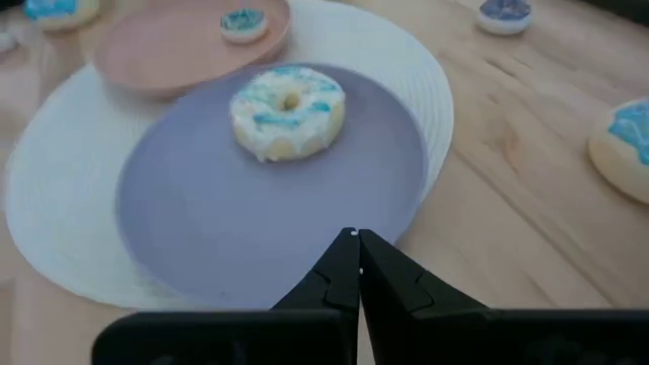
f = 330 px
> What's the grasp width for the white donut located at [287, 107] (inches)? Use a full sentence.
The physical width of the white donut located at [287, 107] comes out to 3.0 inches.
> I'd like to know which is nearer the camera: the white donut located at [287, 107] or the purple plate. Use a full sentence.
Of the purple plate and the white donut located at [287, 107], the one nearer the lens is the purple plate.
